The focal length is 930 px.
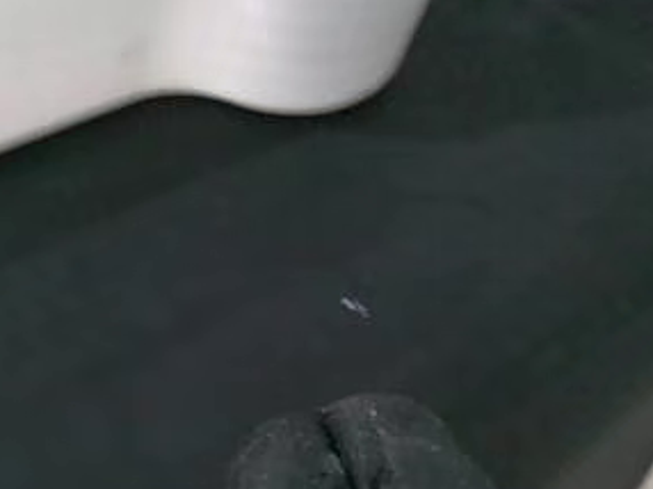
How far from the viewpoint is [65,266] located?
0.194 m

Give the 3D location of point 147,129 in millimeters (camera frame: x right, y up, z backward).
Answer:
(-43, 27, -225)

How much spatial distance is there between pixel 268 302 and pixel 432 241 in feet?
0.154

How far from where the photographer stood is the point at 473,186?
0.241 m

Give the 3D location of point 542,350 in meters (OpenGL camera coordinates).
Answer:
(0.049, -0.025, -0.213)

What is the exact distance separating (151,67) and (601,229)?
119 millimetres

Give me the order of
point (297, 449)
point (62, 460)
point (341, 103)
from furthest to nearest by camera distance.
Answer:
point (341, 103)
point (62, 460)
point (297, 449)

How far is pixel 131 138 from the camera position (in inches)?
8.74

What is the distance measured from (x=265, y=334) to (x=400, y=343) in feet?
0.099

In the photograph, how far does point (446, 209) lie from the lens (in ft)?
0.765

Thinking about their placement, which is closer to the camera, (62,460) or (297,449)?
(297,449)

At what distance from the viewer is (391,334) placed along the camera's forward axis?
0.205 meters

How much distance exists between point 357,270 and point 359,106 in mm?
55

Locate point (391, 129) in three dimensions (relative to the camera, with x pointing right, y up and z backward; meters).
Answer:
(0.017, 0.029, -0.246)

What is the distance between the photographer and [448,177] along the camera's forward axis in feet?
0.789

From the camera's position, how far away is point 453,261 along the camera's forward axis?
22.3cm

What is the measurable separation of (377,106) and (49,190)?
9.1 centimetres

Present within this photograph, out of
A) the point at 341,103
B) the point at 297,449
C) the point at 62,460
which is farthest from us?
the point at 341,103

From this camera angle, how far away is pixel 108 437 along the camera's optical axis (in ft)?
0.562

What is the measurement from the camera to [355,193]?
0.229 metres

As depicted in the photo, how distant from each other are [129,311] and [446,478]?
12.9 cm

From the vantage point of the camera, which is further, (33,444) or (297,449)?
(33,444)

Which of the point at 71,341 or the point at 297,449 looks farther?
the point at 71,341
